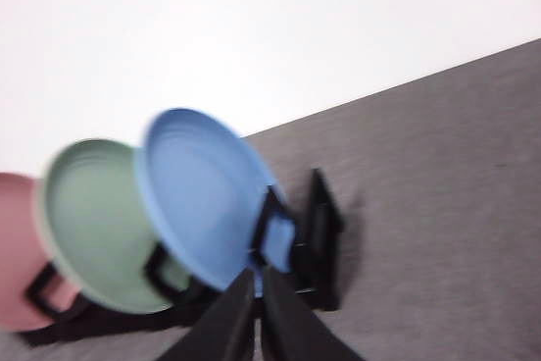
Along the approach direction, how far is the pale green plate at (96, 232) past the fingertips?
roughly 0.289 metres
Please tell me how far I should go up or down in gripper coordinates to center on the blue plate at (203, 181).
down: 0.097 metres
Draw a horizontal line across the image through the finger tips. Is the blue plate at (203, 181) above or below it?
above
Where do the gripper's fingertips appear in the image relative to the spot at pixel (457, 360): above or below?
above
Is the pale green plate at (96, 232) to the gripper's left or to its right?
left
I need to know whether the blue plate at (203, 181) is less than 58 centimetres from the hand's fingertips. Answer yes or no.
yes
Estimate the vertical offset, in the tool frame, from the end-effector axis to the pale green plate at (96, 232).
down: 0.140 metres
